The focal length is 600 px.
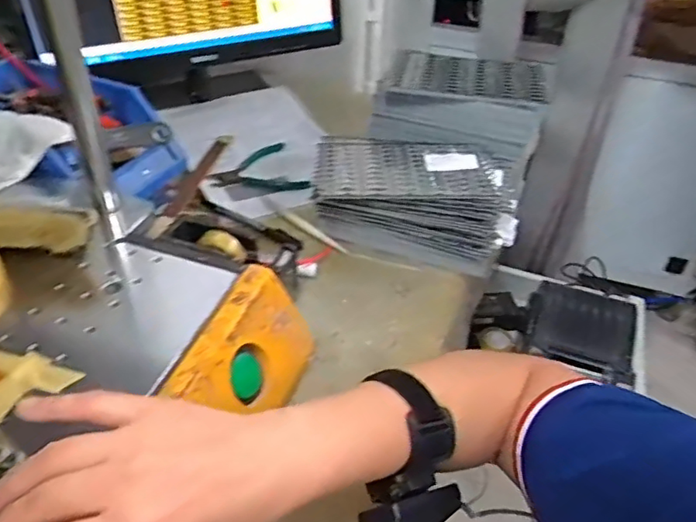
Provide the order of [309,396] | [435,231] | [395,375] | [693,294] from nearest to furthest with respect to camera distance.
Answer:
[395,375]
[309,396]
[435,231]
[693,294]

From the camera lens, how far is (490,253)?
2.120 ft

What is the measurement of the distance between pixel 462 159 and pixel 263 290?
30.2cm

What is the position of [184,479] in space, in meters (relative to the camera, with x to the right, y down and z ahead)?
(-0.075, 0.100, 0.278)

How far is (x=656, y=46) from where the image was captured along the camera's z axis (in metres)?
1.218

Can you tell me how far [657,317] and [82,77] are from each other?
1586 mm

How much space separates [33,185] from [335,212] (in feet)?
1.031

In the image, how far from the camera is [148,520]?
0.874 ft

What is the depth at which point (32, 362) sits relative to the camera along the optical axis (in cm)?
43.1

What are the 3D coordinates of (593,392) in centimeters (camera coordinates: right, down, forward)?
(15.4, 8.2, 37.9)

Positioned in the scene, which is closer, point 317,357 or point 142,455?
point 142,455

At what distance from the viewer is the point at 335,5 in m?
0.880

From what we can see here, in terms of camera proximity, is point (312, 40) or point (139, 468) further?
point (312, 40)

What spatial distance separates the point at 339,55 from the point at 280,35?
7.32 inches

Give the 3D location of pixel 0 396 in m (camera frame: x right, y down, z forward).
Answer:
(-0.231, 0.090, 0.401)

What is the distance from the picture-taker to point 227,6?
82.6cm

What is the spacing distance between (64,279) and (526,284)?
0.626 metres

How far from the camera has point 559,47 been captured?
3.760 ft

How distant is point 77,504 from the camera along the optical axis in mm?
273

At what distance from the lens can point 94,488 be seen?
27.4 centimetres

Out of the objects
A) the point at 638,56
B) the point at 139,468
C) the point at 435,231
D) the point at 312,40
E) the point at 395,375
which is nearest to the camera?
the point at 139,468

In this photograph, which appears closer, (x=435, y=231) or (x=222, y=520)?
(x=222, y=520)

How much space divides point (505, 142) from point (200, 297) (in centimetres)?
39.7
